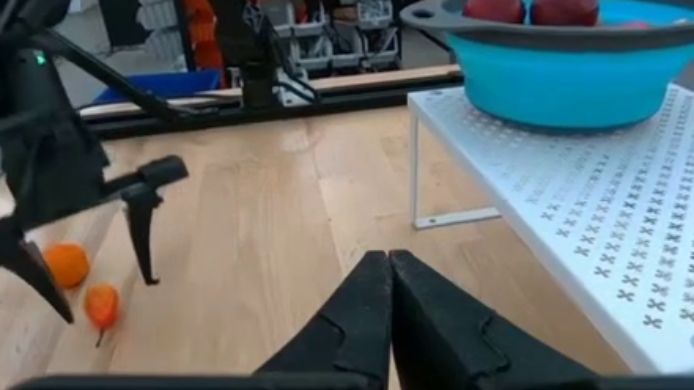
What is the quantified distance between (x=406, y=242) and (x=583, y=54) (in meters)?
0.248

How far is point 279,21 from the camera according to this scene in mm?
2342

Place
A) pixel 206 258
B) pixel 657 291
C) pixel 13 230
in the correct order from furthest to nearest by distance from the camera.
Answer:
pixel 206 258, pixel 13 230, pixel 657 291

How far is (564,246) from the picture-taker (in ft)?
0.823

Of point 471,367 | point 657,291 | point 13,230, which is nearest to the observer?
point 471,367

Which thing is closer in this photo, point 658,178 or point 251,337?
point 658,178

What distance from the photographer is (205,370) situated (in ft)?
1.215

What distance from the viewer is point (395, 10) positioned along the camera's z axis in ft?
7.843

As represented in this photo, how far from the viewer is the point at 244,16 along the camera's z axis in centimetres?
68.3

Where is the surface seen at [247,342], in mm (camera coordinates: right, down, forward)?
(-76, 113, 393)

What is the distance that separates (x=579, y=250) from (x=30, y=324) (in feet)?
1.386

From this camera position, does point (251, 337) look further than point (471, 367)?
Yes

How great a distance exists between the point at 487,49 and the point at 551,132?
0.079 meters

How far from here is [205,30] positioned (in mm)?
2709

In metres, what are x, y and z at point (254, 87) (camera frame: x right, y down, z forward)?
(-0.142, -0.165, 0.776)

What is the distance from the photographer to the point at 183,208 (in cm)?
57.6

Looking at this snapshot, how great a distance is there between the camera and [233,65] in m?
0.759

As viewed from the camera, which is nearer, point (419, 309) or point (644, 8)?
point (419, 309)

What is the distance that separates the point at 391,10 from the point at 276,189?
199.1cm

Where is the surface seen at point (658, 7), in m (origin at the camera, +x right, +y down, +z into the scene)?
(0.245, -0.148, 0.402)

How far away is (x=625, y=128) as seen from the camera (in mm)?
361

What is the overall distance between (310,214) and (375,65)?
80.91 inches

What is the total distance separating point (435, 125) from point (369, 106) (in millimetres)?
425
